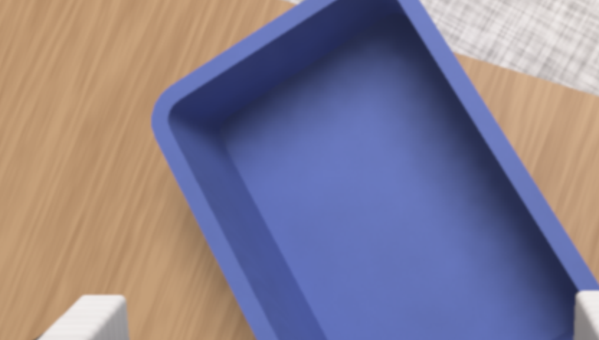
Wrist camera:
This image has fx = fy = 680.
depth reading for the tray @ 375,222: 11.4 inches.
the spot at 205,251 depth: 12.5 inches.
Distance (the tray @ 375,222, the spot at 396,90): 2.2 inches.
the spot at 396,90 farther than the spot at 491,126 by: 2.3 inches.
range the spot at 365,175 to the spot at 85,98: 5.5 inches.
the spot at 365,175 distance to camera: 11.5 inches.
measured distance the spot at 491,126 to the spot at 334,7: 3.0 inches.
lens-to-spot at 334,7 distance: 10.2 inches.
